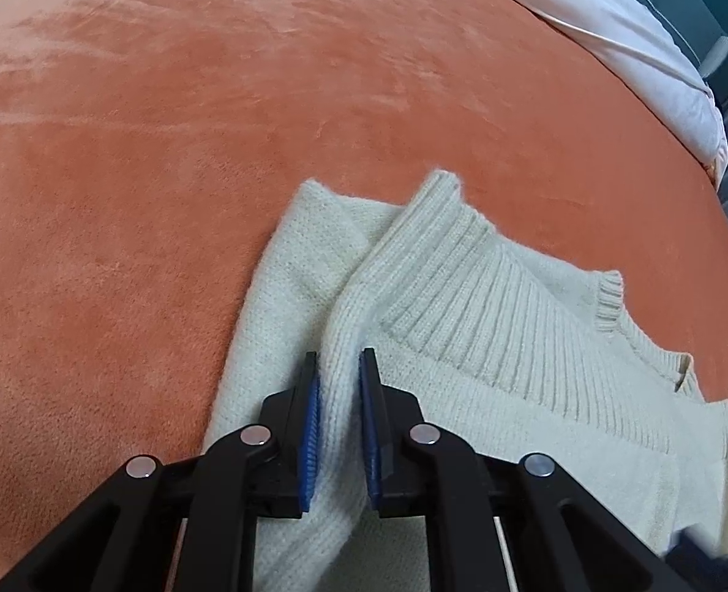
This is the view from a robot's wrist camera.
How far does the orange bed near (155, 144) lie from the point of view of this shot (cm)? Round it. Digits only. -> 13
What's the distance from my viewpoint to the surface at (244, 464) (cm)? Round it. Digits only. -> 7
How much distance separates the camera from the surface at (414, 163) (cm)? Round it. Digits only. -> 19
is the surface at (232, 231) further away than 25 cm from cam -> no
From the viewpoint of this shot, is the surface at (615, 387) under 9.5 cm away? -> no
